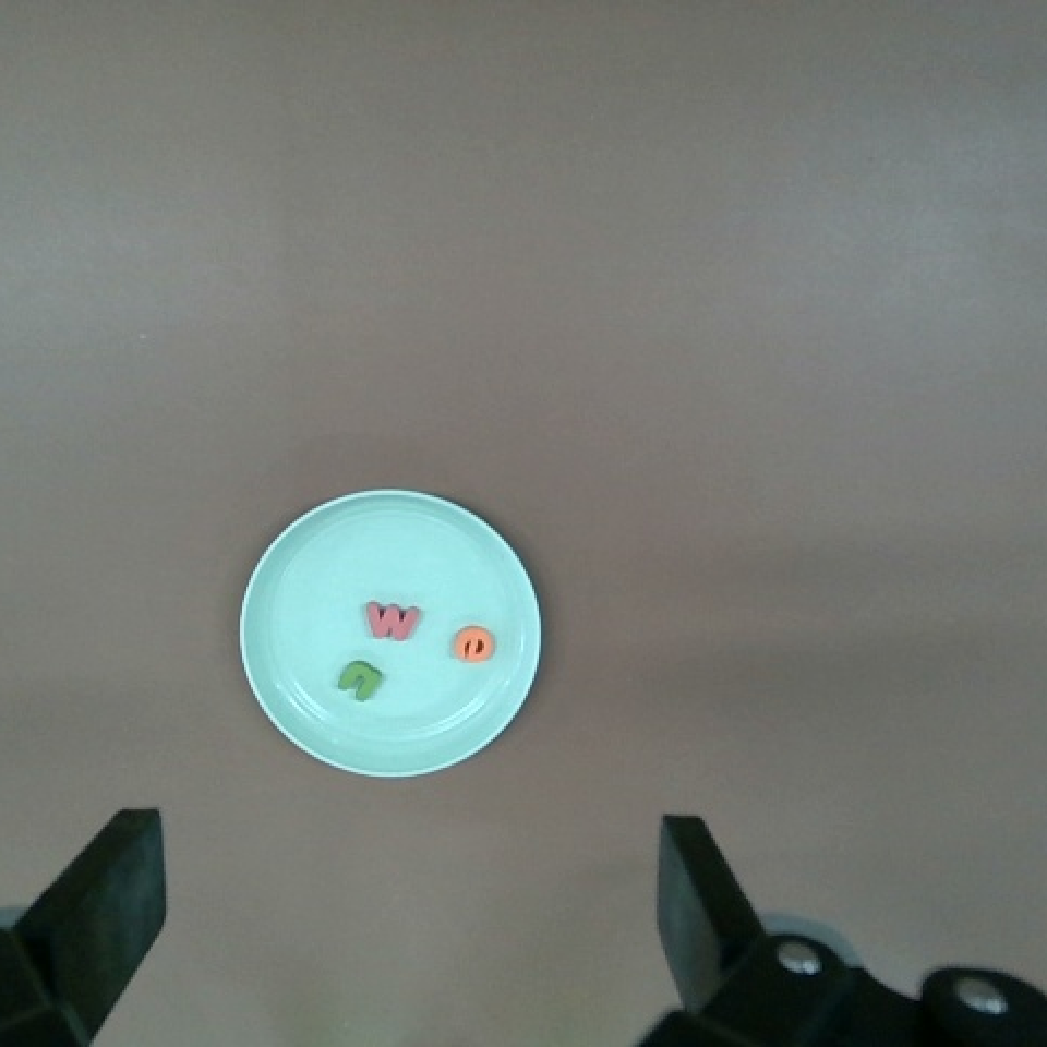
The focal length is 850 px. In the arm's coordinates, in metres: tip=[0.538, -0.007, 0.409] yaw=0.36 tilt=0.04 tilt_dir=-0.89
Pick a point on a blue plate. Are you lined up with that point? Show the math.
Blue plate: at (389, 707)
Going straight down, the gripper lands at: (443, 523)
Gap right in the image ≈ -0.041 m
Gap up in the image ≈ -0.132 m
Image right, in the arm's axes = (cos(yaw), sin(yaw)) = (cos(0.36), sin(0.36)) = (0.936, 0.352)
Image up, in the arm's axes = (-sin(yaw), cos(yaw)) = (-0.352, 0.936)
Move = gap right · image right + gap up · image up = -0.041 · (0.936, 0.352) + (-0.132) · (-0.352, 0.936) = (0.008, -0.138) m
New position = tip + move = (0.538, -0.007) + (0.008, -0.138) = (0.546, -0.145) m
Distance to move = √(0.008² + (-0.138)²) = 0.138 m
Lined up (within 0.02 m)? 0.138 ≥ 0.02, so no
